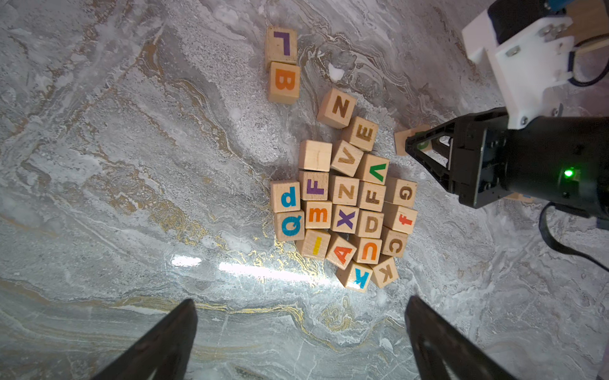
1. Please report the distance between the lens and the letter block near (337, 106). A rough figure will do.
23 cm
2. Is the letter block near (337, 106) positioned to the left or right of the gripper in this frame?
right
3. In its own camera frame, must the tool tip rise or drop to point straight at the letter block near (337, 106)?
up
